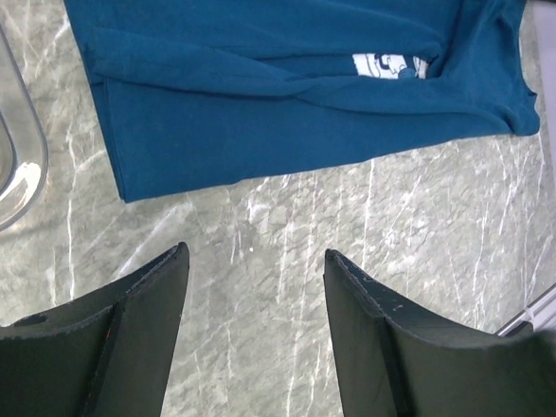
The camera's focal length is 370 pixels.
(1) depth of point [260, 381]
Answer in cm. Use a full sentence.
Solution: Point [260, 381] lies at roughly 34.3 centimetres from the camera.
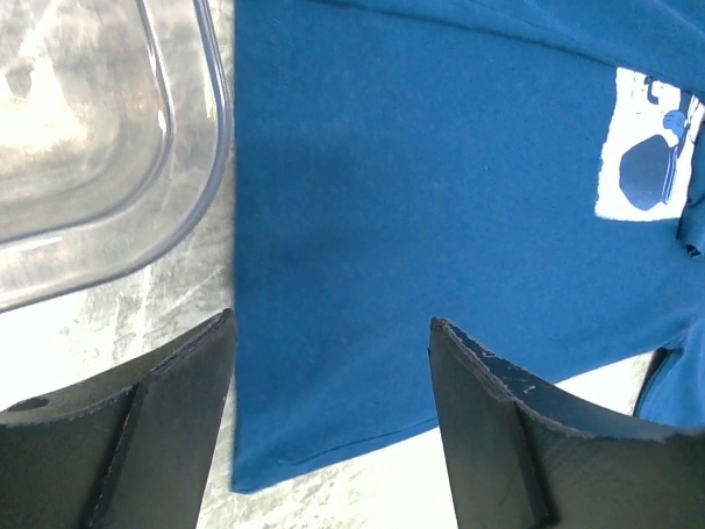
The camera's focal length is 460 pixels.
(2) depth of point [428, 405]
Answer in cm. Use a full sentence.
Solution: Point [428, 405] lies at roughly 29.4 centimetres from the camera.
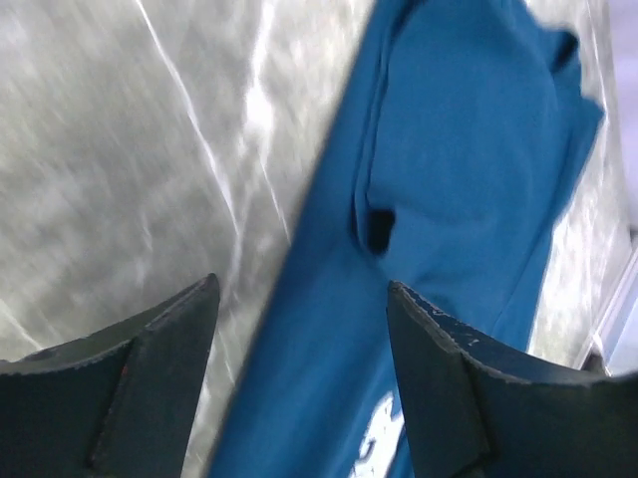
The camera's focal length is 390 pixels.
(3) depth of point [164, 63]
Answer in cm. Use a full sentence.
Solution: Point [164, 63] lies at roughly 12.9 centimetres from the camera.
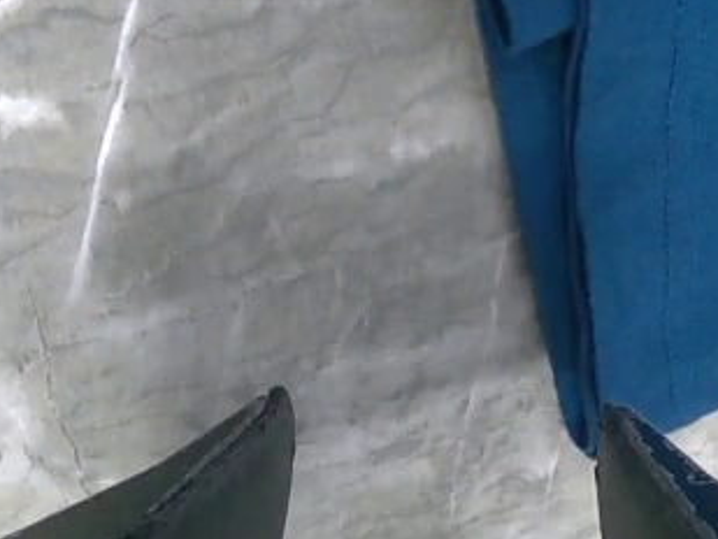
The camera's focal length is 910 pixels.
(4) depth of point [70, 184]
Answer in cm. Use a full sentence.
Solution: Point [70, 184] lies at roughly 14.7 centimetres from the camera.
